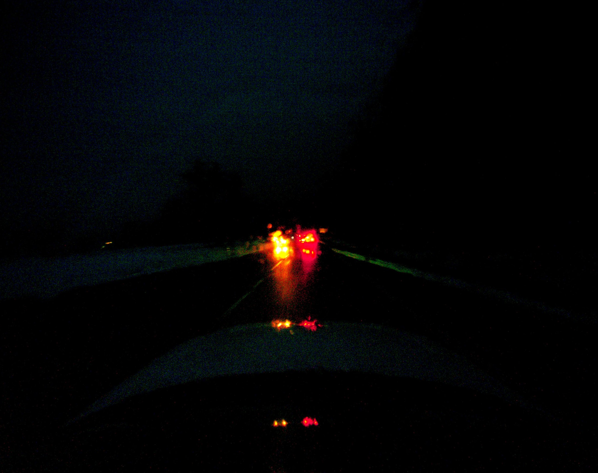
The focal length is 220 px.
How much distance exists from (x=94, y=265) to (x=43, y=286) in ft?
20.6

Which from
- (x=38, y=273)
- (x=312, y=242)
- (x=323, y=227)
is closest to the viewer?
(x=38, y=273)

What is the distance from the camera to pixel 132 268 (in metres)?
12.8

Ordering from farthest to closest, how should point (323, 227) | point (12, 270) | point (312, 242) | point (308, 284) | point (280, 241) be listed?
point (323, 227)
point (280, 241)
point (312, 242)
point (12, 270)
point (308, 284)

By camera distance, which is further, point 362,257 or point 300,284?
point 362,257

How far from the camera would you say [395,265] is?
34.5 ft

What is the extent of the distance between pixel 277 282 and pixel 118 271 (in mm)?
9922

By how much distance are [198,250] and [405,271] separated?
20658 millimetres

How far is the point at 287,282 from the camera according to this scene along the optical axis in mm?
7497

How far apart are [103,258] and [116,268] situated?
9946 mm

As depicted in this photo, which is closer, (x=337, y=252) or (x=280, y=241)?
(x=337, y=252)

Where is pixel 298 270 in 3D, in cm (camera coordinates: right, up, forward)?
(-20, -158, 1026)

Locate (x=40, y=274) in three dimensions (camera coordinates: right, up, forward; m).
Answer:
(-13.00, -1.90, 11.06)

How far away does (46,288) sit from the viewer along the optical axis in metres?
8.66

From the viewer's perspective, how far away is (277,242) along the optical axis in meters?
39.8

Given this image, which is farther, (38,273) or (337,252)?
(337,252)

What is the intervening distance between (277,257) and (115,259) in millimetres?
12669

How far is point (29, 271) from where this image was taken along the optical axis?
1236 centimetres

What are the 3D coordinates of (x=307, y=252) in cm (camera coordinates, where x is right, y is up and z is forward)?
(65, -255, 3322)

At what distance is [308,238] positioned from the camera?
109 ft

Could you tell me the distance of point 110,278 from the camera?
35.1ft

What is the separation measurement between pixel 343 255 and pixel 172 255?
12959mm

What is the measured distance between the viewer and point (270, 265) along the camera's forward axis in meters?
12.3
